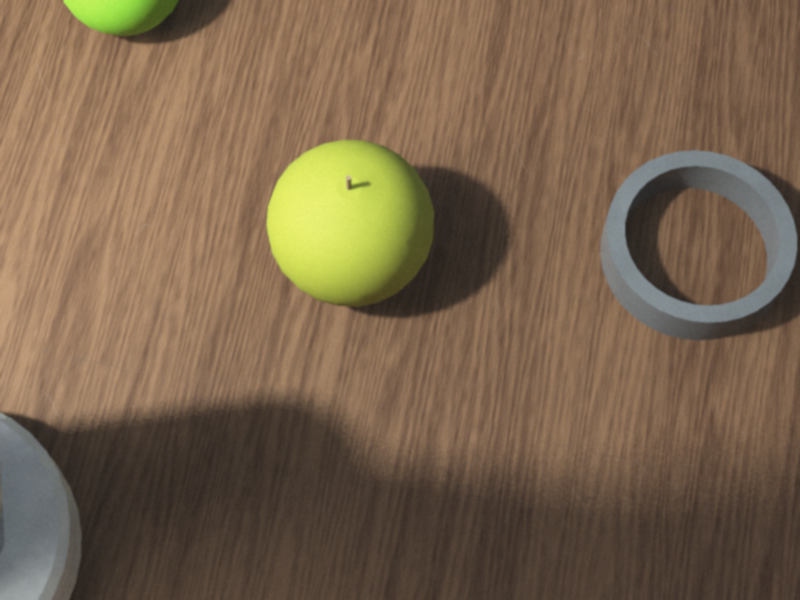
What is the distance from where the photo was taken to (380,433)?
2.285 ft

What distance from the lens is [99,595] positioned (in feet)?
2.18

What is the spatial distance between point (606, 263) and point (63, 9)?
32.6 centimetres

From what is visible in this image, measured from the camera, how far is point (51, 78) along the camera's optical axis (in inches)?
30.36

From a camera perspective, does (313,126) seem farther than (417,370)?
Yes

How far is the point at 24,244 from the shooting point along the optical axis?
73.3 cm

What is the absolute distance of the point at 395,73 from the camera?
2.540 feet

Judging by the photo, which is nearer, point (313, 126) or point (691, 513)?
point (691, 513)

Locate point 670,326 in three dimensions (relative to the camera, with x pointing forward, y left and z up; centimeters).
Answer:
(70.7, -13.2, -1.3)

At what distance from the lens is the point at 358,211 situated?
661 mm

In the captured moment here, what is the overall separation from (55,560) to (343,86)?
29.1 centimetres

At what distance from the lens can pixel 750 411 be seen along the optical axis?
2.305 feet

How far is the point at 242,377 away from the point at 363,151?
0.415ft

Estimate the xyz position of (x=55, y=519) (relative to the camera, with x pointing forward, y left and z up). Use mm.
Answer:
(643, 153, -98)

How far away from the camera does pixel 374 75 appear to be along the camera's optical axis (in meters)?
0.77

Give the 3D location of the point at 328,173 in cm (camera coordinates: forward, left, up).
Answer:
(66.9, 3.3, 5.8)

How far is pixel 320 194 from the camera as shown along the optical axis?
665 millimetres

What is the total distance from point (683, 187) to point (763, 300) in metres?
0.08

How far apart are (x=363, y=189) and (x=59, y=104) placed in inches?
7.83

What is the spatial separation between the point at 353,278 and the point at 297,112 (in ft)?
0.44

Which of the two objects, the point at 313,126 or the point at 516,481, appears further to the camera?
the point at 313,126
